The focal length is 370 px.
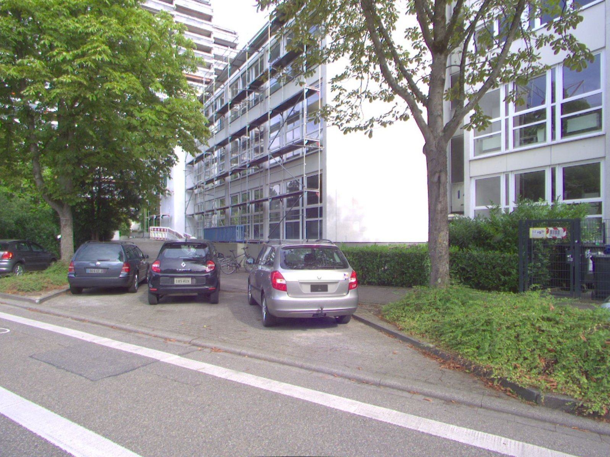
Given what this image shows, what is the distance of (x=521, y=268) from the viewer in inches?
385

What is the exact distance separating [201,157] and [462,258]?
22336mm

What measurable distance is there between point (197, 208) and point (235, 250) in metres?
13.0

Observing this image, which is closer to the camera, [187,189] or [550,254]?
[550,254]

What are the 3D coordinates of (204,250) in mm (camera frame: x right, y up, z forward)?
(-2498, -522, 9151)

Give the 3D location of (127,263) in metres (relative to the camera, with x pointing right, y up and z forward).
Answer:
(-4.85, -0.91, 10.05)

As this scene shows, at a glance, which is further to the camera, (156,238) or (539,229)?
(156,238)

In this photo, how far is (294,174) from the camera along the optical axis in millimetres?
17540

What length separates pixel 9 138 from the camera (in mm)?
14854

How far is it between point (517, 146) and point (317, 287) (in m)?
14.3

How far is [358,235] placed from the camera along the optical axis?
53.2 feet

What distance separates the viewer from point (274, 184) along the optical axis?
1937 cm

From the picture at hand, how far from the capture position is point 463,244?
38.8ft

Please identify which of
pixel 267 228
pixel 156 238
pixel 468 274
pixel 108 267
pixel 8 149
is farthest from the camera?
pixel 156 238

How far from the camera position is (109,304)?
8.75 m

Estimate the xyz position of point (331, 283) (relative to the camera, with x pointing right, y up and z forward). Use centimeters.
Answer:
(43, -87, 617)

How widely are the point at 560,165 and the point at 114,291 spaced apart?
16.3 metres

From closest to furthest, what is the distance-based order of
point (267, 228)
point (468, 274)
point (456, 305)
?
point (456, 305) < point (468, 274) < point (267, 228)

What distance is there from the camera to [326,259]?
26.2 ft

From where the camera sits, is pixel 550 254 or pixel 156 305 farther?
pixel 550 254

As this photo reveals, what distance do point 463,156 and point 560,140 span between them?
22.9ft

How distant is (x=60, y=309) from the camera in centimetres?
783

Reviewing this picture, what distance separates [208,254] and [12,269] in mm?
9605
